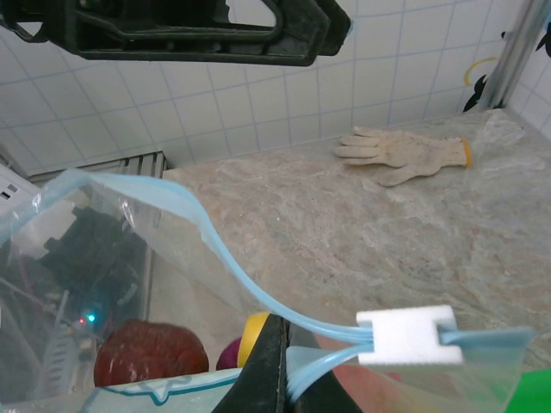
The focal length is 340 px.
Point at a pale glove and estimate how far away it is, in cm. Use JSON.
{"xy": [417, 155], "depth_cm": 60.4}
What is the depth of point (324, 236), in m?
0.526
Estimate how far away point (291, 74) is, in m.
0.629
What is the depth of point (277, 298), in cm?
46.4
